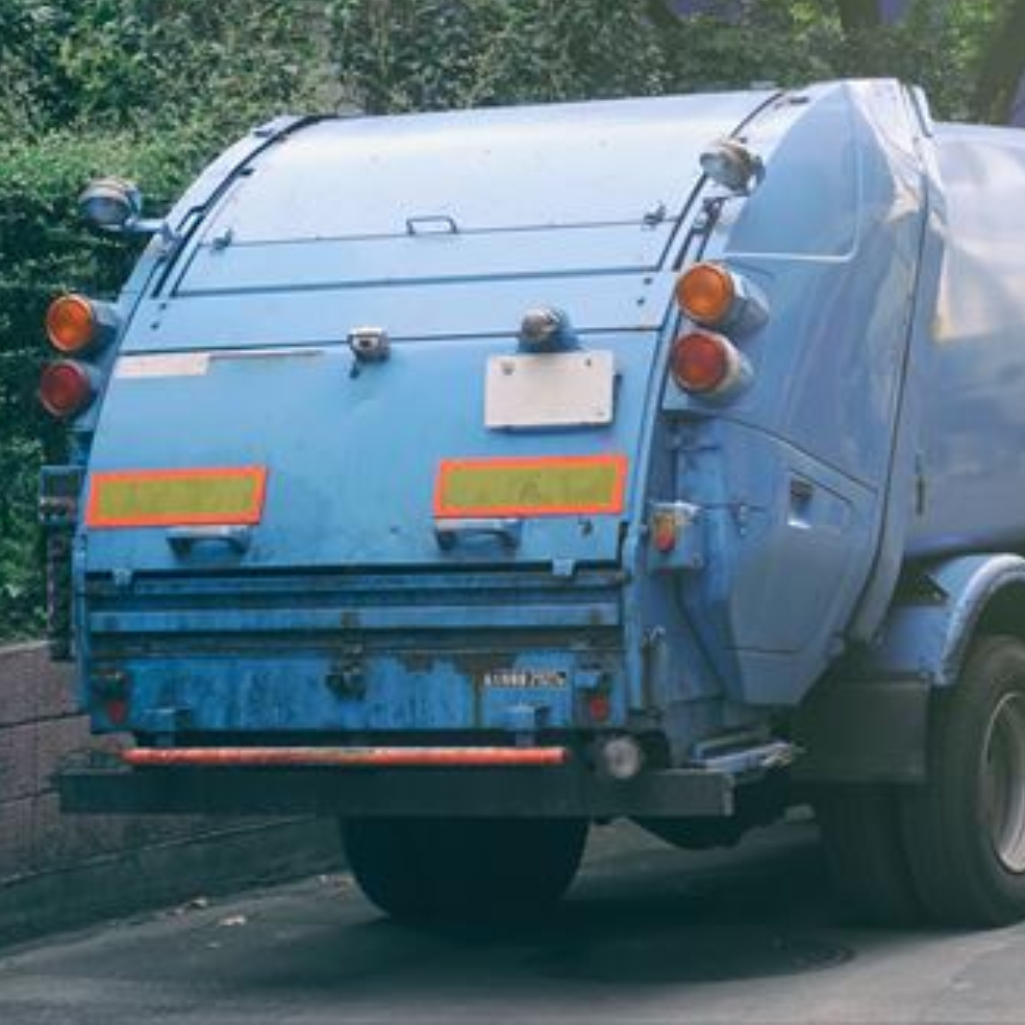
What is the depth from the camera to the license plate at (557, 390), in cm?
1016.8
